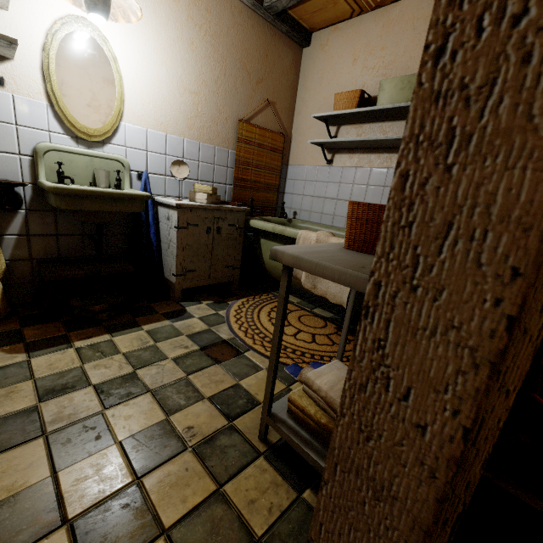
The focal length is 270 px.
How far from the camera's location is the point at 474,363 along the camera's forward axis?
425 mm

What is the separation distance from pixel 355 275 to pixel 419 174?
1.17 ft

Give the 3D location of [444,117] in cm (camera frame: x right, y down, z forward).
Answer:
(27, -24, 42)

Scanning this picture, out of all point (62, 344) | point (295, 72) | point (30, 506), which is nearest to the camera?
point (30, 506)

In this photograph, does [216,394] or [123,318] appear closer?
[216,394]

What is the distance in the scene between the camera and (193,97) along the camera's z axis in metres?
2.57

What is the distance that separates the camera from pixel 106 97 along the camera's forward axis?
2.08m

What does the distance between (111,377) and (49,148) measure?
1.68 meters

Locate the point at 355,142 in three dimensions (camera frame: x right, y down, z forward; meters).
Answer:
(0.84, -1.29, 2.72)

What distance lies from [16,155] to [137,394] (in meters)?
1.83

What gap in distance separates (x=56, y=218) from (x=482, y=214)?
8.62 feet

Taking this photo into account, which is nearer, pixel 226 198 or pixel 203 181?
pixel 203 181

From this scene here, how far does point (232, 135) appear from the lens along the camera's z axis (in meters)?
2.96

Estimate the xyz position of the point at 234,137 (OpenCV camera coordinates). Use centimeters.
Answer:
(-41, -147, 299)

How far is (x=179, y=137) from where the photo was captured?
2.58 metres

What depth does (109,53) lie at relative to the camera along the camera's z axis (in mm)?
2006

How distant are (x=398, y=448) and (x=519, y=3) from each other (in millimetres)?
714

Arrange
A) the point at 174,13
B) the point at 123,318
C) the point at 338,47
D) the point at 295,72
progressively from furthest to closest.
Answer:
the point at 295,72, the point at 338,47, the point at 174,13, the point at 123,318

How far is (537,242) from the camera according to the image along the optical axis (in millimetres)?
361

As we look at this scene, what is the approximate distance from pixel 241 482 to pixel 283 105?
367cm

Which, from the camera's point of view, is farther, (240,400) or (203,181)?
(203,181)

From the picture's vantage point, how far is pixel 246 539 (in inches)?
34.0

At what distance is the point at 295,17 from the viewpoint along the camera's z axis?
2953 millimetres
